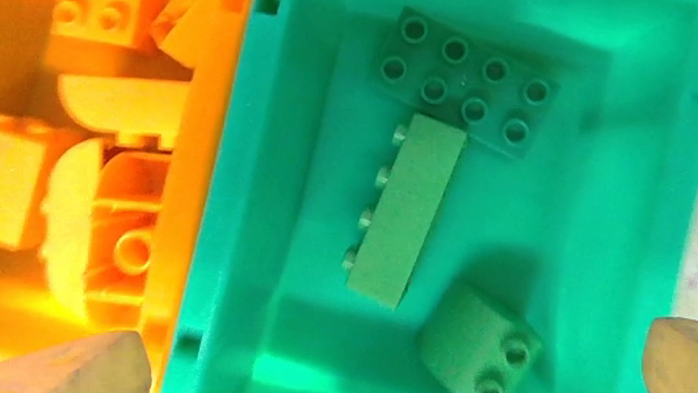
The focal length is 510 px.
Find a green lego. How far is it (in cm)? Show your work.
Pixel: (379, 266)
Endpoints: (366, 295), (436, 120)
Size in the image = √((436 − 366)² + (295 − 120)²) = 188 px
Actual size ≈ 6.3 cm
Depth = focal length × actual size ÷ size in the image = 510 × 6.3 ÷ 188 = 17.1 cm
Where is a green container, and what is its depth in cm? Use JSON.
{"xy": [293, 368], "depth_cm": 19.8}
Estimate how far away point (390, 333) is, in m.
0.20
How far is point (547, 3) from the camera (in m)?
0.15
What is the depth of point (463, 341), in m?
0.18
